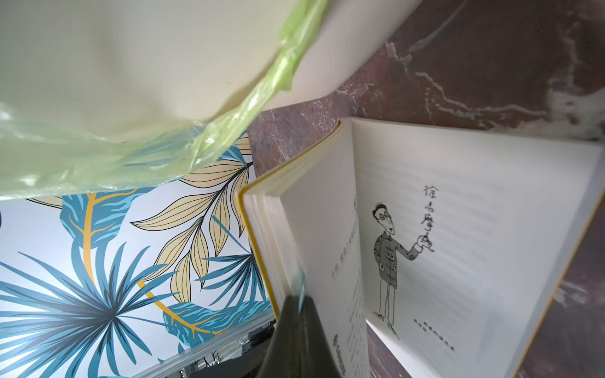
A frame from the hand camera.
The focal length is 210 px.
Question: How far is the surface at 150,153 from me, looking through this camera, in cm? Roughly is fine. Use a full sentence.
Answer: The distance from the camera to the surface at 150,153 is 13cm.

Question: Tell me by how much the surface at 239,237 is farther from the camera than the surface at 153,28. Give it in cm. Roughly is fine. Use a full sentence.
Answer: The depth offset of the surface at 239,237 relative to the surface at 153,28 is 64cm.

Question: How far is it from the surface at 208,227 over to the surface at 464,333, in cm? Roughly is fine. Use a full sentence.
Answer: As the crow flies, the surface at 208,227 to the surface at 464,333 is 64cm.

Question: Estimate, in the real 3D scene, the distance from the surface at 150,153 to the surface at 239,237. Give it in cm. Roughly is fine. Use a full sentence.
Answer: The surface at 239,237 lies at a distance from the surface at 150,153 of about 61cm.

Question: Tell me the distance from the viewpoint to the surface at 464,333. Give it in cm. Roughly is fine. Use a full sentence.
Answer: The surface at 464,333 appears at a camera distance of 14cm.

